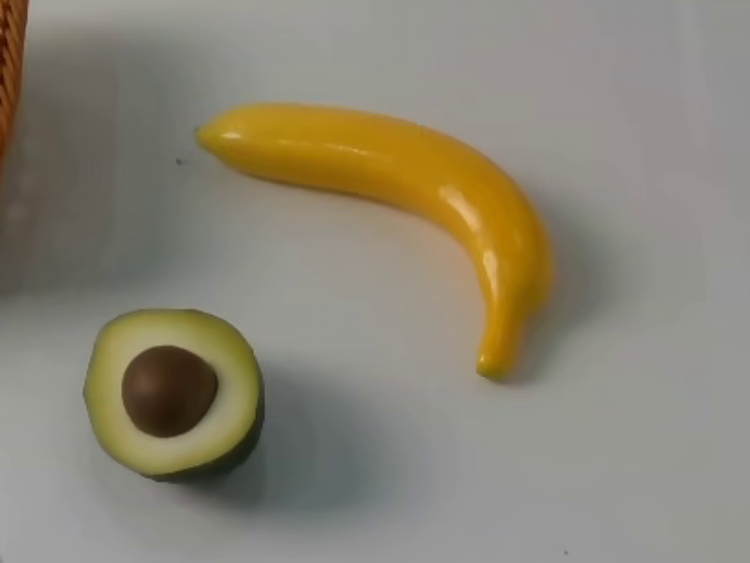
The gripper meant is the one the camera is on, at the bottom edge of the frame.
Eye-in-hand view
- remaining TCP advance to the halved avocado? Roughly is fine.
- roughly 0.25 meters
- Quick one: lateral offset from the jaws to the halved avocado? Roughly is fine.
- left: 0.06 meters
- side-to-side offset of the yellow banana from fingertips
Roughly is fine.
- right: 0.03 meters
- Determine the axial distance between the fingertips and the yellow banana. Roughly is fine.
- roughly 0.38 meters
